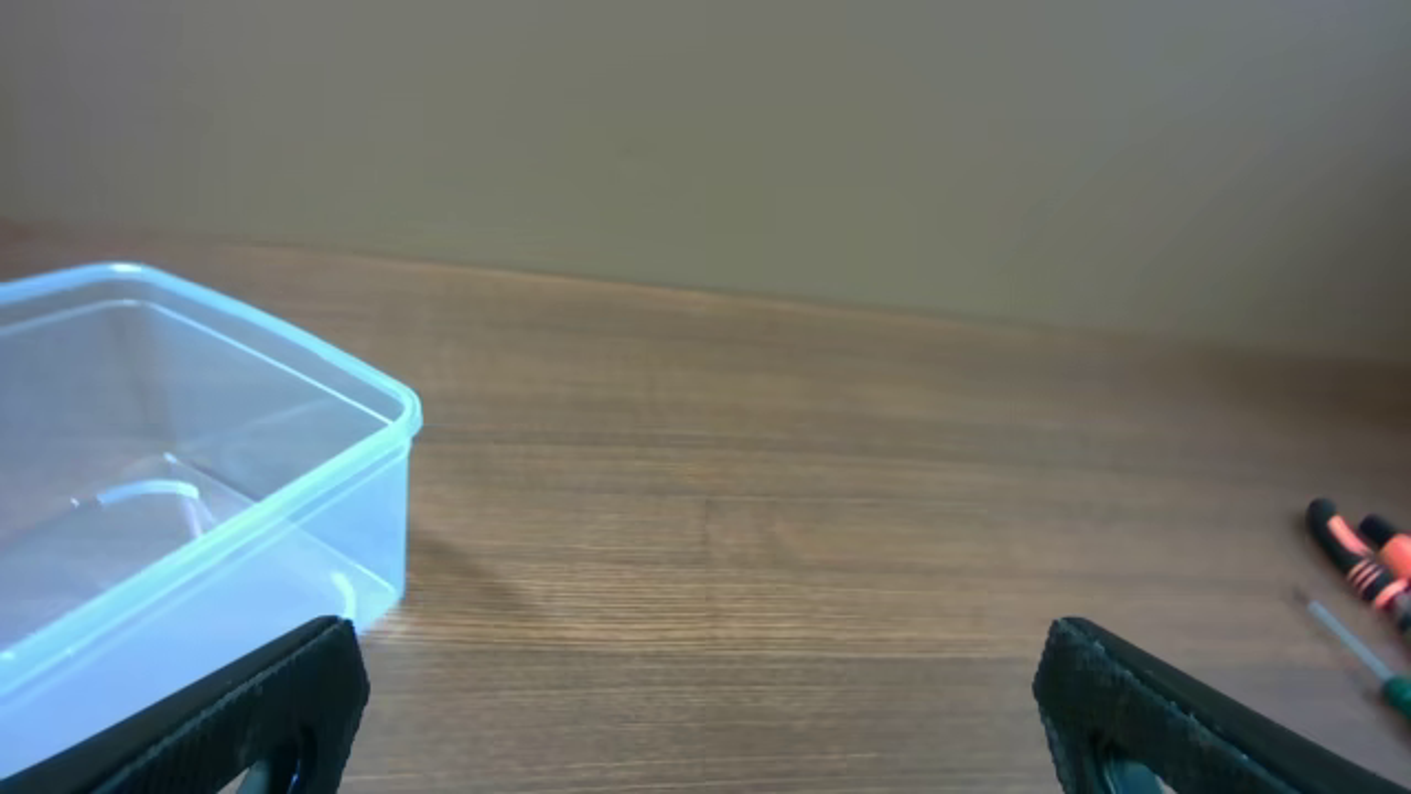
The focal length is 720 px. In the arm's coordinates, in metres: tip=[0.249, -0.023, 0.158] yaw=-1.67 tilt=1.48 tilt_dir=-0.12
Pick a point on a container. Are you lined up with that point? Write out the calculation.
Container: at (208, 437)
Where the gripper would land if it went straight down: below the image
Offset right in the image ≈ -0.211 m
Offset up in the image ≈ 0.212 m
Image right, in the arm's axes = (cos(yaw), sin(yaw)) = (cos(-1.67), sin(-1.67)) = (-0.099, -0.995)
Image up, in the arm's axes = (-sin(yaw), cos(yaw)) = (0.995, -0.099)
Move = offset right × image right + offset up × image up = -0.211 × (-0.099, -0.995) + 0.212 × (0.995, -0.099) = (0.232, 0.189) m
Goal = tip + move = (0.249, -0.023) + (0.232, 0.189) = (0.481, 0.166) m
Distance to move = √(0.232² + 0.189²) = 0.299 m
Lined up (within 0.02 m)? 0.299 ≥ 0.02, so no
